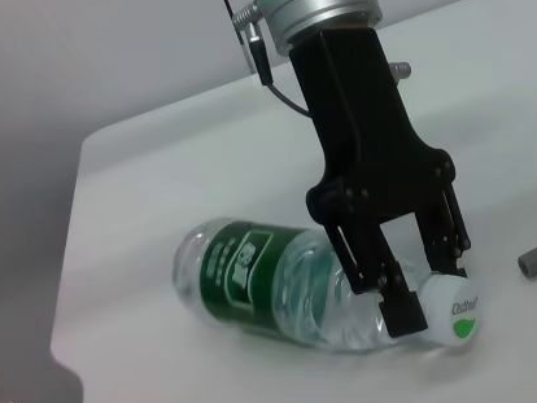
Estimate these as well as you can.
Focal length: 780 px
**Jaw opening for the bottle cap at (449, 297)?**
Just about 2.7 centimetres.

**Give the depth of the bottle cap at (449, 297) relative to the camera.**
About 36.0 centimetres from the camera.

